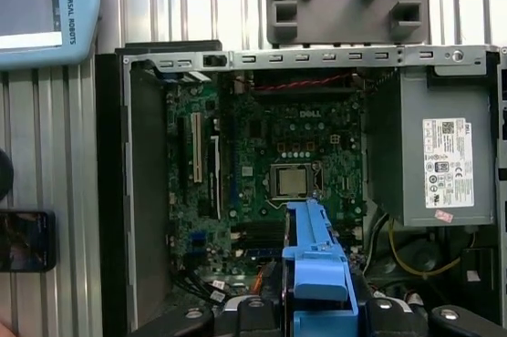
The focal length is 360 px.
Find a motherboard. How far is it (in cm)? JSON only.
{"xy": [249, 152], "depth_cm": 45.2}
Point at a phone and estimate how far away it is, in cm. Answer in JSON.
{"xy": [26, 231], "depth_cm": 45.4}
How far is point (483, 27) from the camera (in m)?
0.469
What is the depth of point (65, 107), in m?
0.468
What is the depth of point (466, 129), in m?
0.311
